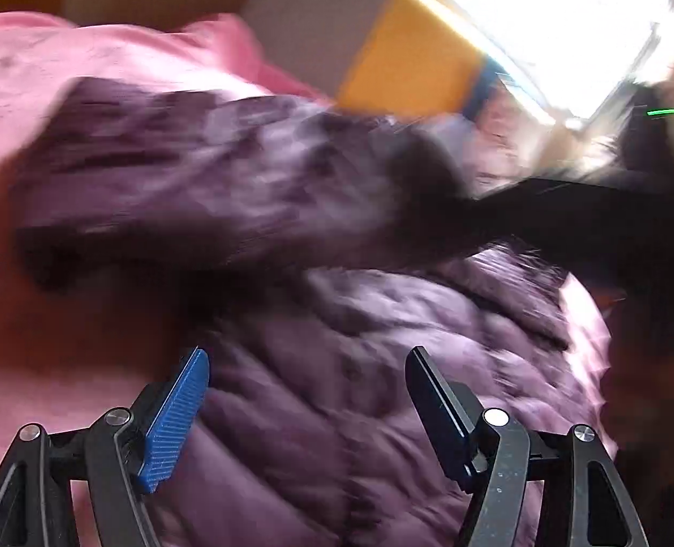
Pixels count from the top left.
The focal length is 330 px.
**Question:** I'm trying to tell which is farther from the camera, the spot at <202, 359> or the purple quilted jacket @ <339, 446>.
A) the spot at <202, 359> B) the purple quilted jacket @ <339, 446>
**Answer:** B

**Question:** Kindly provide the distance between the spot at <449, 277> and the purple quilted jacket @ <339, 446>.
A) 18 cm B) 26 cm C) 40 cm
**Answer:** A

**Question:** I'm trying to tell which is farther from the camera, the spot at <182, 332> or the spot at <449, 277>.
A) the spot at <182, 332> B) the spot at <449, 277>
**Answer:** B

